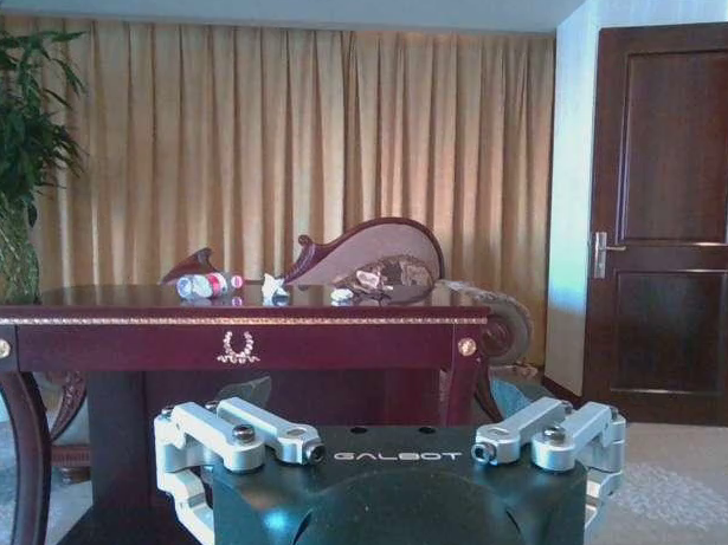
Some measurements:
- If you measured straight from the surface at (238, 58) to the surface at (664, 66) with a ruler, what would you get?
- about 8.1 ft
- distance camera the surface at (517, 235)
- about 11.0 ft
- In this picture, how far from the camera is the surface at (664, 66)?
- about 7.6 ft
- How far is the surface at (517, 235) located from the surface at (156, 186)?
- about 8.3 ft
